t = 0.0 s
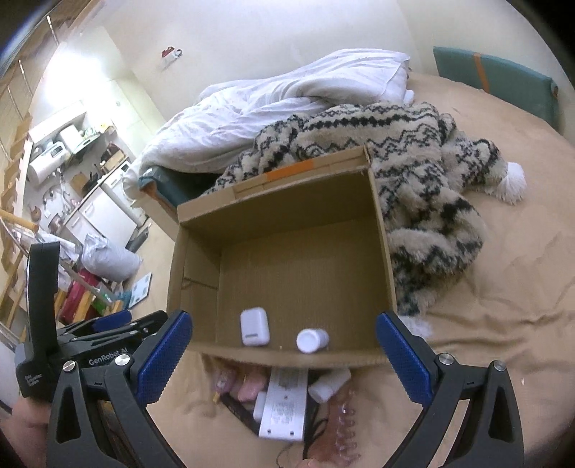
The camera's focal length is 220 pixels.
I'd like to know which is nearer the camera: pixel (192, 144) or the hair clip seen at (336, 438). hair clip seen at (336, 438)
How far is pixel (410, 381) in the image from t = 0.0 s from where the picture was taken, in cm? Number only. 6.5
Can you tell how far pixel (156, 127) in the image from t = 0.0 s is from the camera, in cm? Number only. 274.7
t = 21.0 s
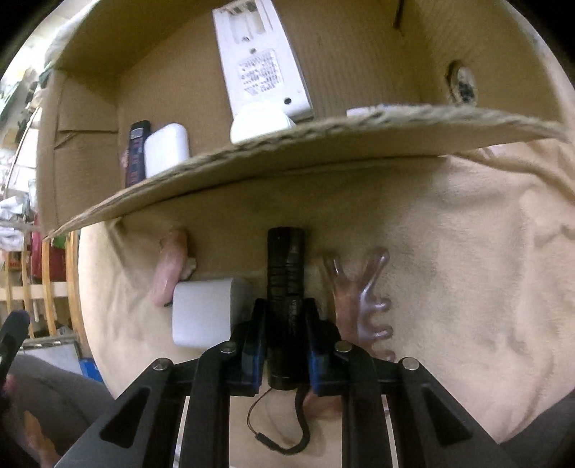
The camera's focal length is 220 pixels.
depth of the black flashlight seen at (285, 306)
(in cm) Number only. 10.4
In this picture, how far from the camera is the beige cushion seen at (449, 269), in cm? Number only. 9.0
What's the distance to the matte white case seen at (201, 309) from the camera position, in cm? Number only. 10.9
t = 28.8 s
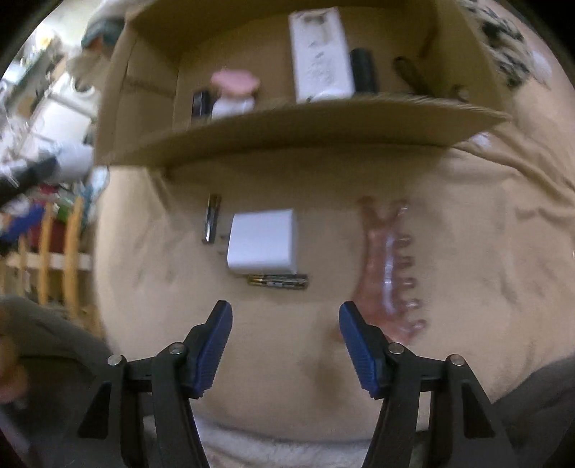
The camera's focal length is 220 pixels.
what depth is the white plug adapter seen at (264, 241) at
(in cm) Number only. 13.8
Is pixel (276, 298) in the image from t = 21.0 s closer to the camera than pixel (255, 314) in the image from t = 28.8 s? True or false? true
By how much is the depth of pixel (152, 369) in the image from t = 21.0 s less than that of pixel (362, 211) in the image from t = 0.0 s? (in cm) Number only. 22.0
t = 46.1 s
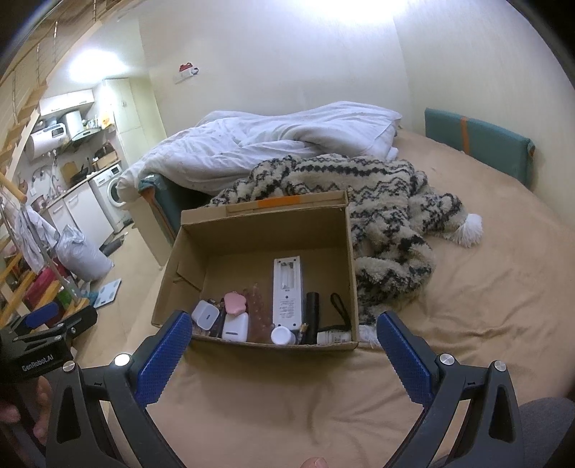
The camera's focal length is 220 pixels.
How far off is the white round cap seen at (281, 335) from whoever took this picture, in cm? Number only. 27.5
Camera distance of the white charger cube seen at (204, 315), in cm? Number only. 32.8
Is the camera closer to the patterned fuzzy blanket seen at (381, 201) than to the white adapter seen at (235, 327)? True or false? false
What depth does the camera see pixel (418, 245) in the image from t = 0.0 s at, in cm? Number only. 22.2
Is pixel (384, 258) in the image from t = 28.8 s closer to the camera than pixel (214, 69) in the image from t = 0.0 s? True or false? true
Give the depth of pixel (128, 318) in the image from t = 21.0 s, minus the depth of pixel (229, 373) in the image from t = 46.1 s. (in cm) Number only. -11.7
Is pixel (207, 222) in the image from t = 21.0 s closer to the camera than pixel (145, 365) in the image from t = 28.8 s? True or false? false
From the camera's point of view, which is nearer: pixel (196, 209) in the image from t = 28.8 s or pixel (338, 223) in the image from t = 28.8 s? pixel (338, 223) in the image from t = 28.8 s
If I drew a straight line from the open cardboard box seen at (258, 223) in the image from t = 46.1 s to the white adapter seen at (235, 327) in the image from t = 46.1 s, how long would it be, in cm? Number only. 16.7
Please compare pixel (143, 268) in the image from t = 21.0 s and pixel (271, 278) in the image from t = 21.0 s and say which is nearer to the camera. pixel (271, 278) in the image from t = 21.0 s
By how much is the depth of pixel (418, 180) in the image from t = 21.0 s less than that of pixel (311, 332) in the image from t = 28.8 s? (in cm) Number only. 4.9
